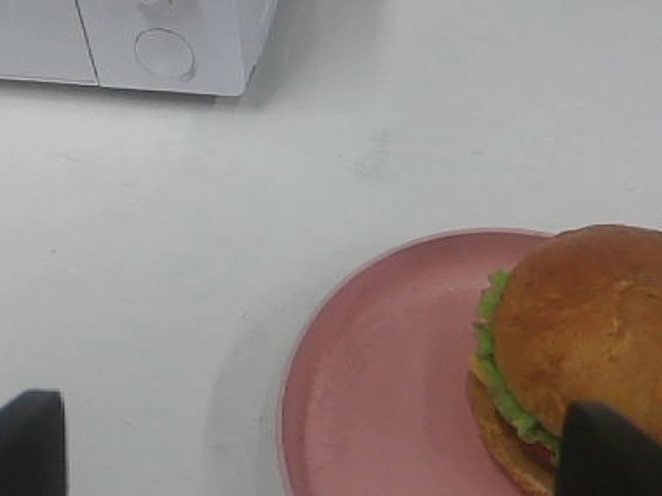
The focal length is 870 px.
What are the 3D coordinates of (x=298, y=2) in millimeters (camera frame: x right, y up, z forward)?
(-23, 178, 627)

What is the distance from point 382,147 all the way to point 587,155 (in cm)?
12.1

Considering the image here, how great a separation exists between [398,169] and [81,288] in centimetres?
19.2

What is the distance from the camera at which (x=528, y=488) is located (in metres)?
0.362

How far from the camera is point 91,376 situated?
0.422m

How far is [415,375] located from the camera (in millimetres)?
411

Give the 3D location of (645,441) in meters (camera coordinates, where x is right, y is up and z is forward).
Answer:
(0.038, -0.024, 0.108)

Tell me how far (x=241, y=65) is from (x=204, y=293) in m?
0.148

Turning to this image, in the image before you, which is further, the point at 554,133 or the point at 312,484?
the point at 554,133

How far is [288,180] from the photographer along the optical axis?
50.8 cm

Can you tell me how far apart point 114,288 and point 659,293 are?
0.272 meters

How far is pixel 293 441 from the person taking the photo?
381 millimetres

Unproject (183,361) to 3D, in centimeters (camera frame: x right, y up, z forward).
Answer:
(-7.2, -5.5, 42.7)

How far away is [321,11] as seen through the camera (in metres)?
0.620

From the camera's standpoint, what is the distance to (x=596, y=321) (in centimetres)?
31.5

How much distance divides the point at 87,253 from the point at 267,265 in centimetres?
9.9

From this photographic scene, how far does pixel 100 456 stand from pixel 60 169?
0.644 ft

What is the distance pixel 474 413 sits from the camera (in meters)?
0.379

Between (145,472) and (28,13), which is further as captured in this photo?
(28,13)

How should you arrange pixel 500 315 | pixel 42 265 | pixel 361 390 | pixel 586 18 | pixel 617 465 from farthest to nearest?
pixel 586 18 > pixel 42 265 > pixel 361 390 > pixel 500 315 > pixel 617 465

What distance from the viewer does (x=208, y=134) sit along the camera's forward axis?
0.536 metres

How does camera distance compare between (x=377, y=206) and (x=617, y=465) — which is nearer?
(x=617, y=465)

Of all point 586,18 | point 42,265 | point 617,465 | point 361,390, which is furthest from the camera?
point 586,18
